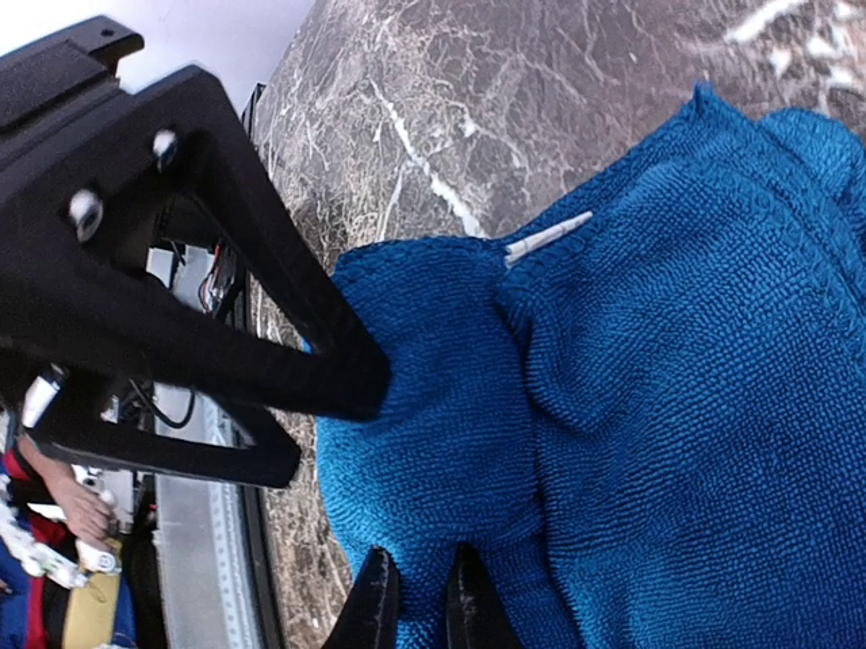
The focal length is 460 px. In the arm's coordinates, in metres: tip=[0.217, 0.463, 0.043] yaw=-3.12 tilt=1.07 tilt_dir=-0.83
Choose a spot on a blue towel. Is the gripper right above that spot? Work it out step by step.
Blue towel: pixel (627, 413)
Going straight down, the gripper lands at: (422, 560)
Gap right in the picture ≈ 0.041 m
Gap up in the picture ≈ 0.030 m
Picture right, in the arm's axes = (cos(yaw), sin(yaw)) = (cos(-3.12), sin(-3.12)) = (-1.000, -0.022)
Picture up, in the arm's axes = (-sin(yaw), cos(yaw)) = (0.022, -1.000)
Move = gap right × picture right + gap up × picture up = 0.041 × (-1.000, -0.022) + 0.030 × (0.022, -1.000) = (-0.040, -0.031) m
New position = tip + move = (0.217, 0.463) + (-0.040, -0.031) = (0.177, 0.432) m
Length of the move = √((-0.040)² + (-0.031)²) = 0.051 m
Lined up (within 0.02 m)? 0.051 ≥ 0.02, so no
